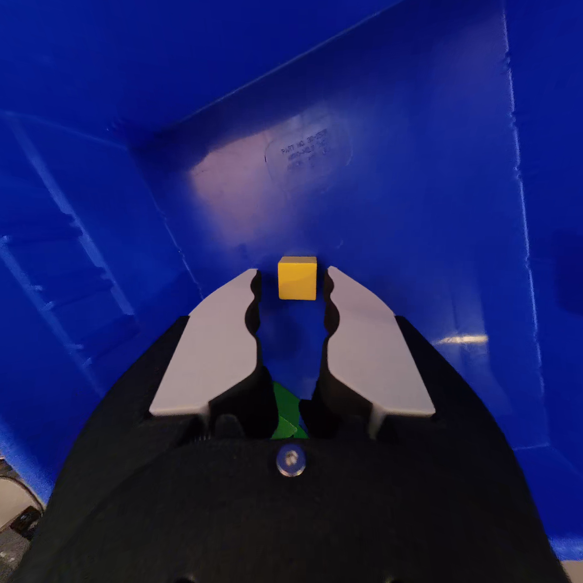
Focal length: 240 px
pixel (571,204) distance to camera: 10.0 centimeters.
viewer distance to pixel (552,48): 8.9 centimeters.
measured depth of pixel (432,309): 14.4 centimeters.
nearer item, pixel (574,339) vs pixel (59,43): Pixel (59,43).
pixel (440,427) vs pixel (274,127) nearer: Pixel (440,427).
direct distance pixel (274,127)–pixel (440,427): 14.0 centimeters.
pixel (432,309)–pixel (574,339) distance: 6.1 centimeters.
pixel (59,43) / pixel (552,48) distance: 16.5 centimeters.
